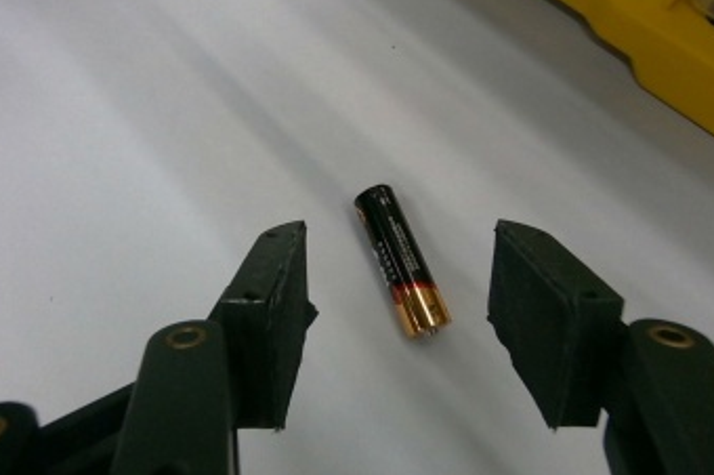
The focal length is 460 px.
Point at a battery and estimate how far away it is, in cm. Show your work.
Position in the image: (402, 261)
Edge pixels: (367, 189), (431, 333)
Size in the image = sqrt((431 - 367)**2 + (333 - 189)**2) = 158 px
True size ~ 5.1 cm
Depth = focal length * true size / size in the image = 460 * 5.1 / 158 = 14.8 cm
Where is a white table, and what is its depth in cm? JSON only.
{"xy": [76, 135], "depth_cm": 17.7}
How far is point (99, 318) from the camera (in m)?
0.15
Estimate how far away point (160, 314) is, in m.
0.15
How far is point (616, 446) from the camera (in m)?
0.07
